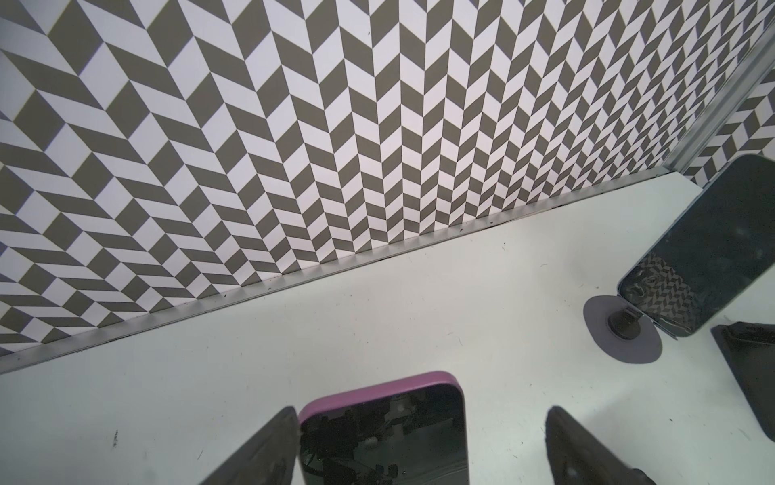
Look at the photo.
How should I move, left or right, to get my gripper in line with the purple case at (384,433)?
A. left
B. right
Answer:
A
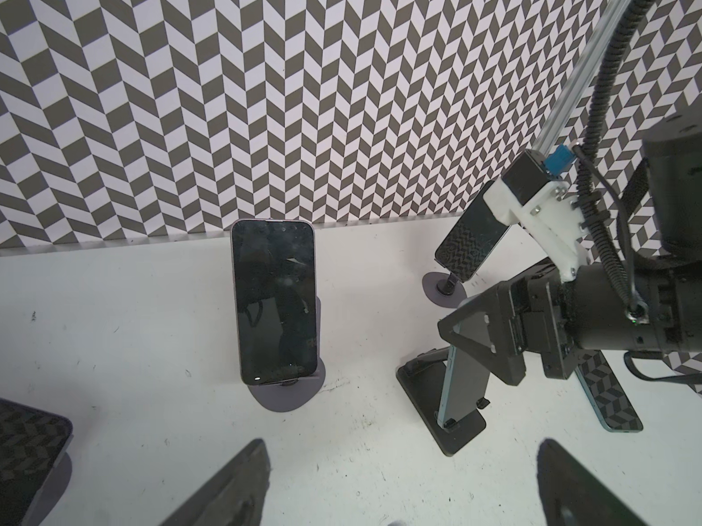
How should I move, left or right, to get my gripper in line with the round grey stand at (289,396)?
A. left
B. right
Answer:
A
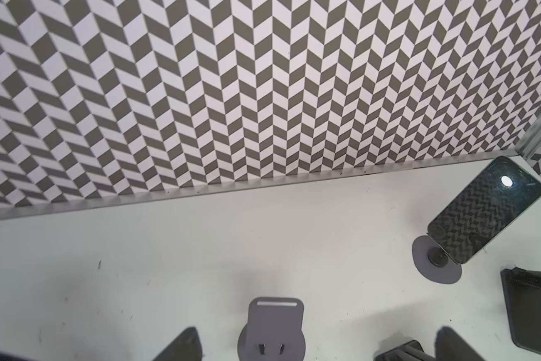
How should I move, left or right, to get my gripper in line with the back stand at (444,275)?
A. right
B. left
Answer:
A
